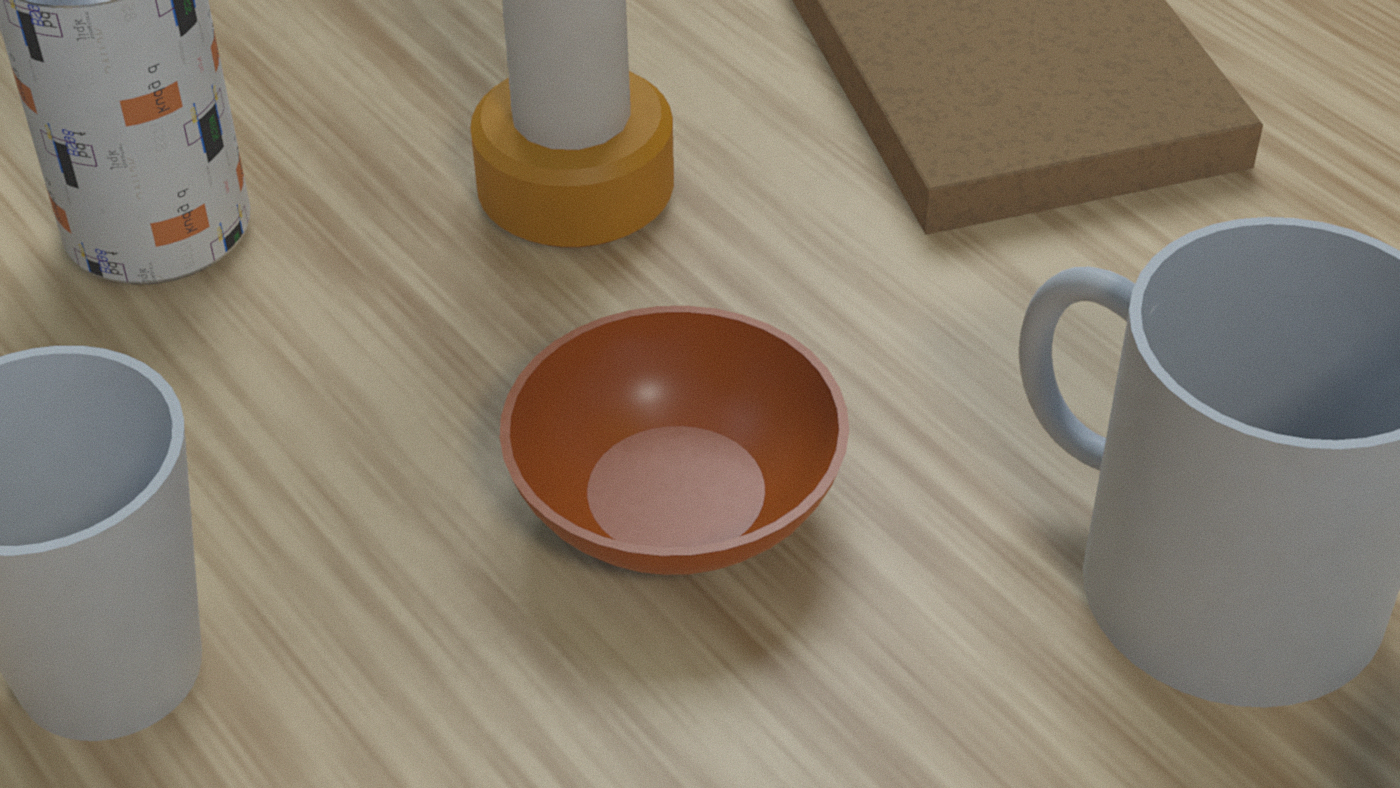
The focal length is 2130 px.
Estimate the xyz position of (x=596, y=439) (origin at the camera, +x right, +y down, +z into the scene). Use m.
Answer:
(-0.033, 0.014, 0.674)

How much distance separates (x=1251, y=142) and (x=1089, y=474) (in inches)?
6.64

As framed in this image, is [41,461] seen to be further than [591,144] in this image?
No

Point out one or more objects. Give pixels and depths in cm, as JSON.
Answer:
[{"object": "cup", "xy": [113, 579], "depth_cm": 54.9}]

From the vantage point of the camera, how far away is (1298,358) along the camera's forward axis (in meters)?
0.624

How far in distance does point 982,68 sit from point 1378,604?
10.96 inches

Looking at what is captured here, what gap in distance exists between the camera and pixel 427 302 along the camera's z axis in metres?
0.731

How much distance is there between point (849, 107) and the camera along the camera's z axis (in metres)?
0.806

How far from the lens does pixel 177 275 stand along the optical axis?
733mm

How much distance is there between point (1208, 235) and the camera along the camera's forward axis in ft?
1.935

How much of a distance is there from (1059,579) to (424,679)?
191mm

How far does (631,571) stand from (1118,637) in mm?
145

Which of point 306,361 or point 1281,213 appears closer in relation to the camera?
point 306,361

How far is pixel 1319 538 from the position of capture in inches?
21.85

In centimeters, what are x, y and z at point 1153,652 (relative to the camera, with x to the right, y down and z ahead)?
(12.9, 7.4, 60.7)

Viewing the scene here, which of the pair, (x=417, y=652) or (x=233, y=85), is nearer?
(x=417, y=652)

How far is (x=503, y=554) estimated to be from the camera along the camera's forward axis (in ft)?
2.130

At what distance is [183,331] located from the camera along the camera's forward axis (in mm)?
721
